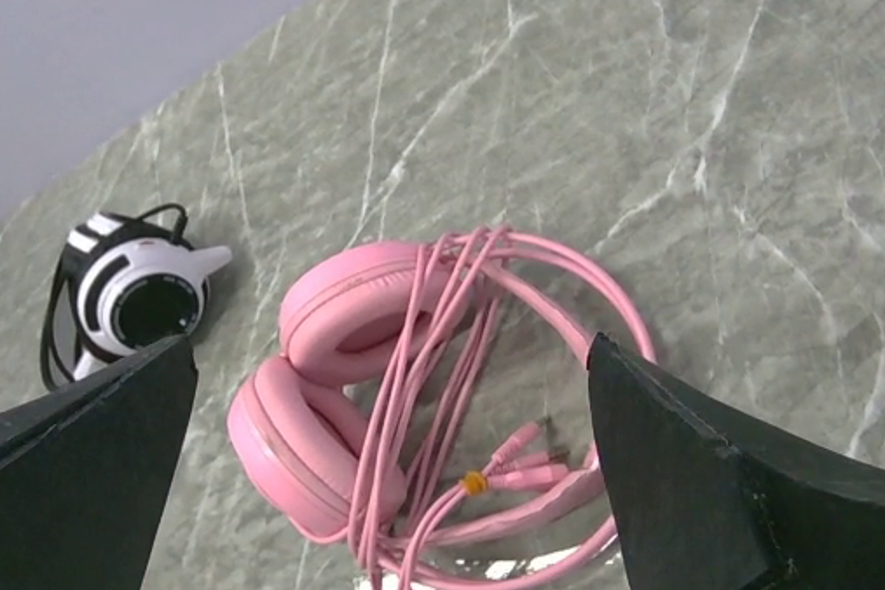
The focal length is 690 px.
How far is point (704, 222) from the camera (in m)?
0.361
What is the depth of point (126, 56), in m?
0.726
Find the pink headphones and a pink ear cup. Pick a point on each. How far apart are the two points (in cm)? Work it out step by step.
Pink headphones: at (372, 315), depth ≈ 35.3 cm
Pink ear cup: at (295, 430), depth ≈ 34.5 cm
Difference in the image plane ≈ 6.9 cm
Depth difference = 35.3 - 34.5 = 0.8 cm
Total distance = √(difference in the image plane² + depth difference²) = √(6.9² + 0.8²) = 6.9 cm
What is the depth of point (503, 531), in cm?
33.5
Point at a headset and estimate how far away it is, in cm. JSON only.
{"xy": [137, 281], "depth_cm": 50.1}
